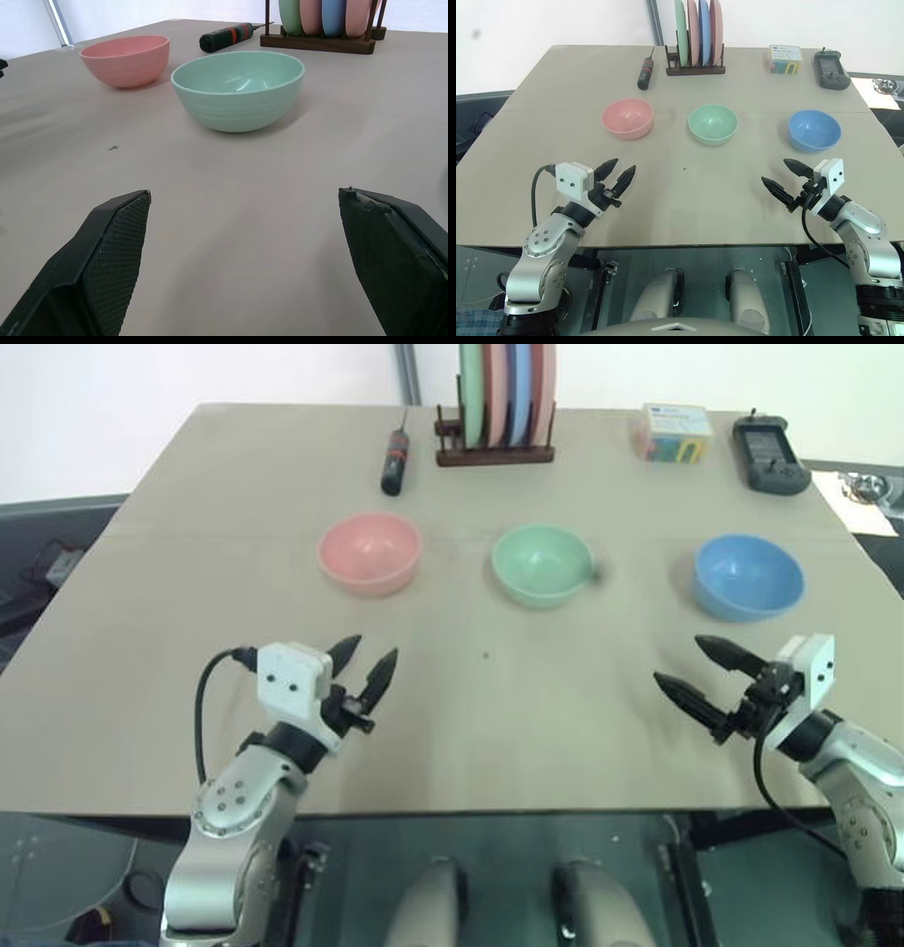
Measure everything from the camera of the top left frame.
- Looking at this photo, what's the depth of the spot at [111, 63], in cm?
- Roughly 35.0 centimeters from the viewpoint.
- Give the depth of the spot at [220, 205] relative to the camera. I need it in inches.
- Close to 7.8 inches.
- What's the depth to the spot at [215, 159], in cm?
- It's 24.6 centimeters away.
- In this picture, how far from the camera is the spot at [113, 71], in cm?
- Maybe 36.0 centimeters.
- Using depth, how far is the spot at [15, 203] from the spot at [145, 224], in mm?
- Roughly 190 millimeters.
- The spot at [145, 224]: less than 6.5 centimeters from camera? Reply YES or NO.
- NO
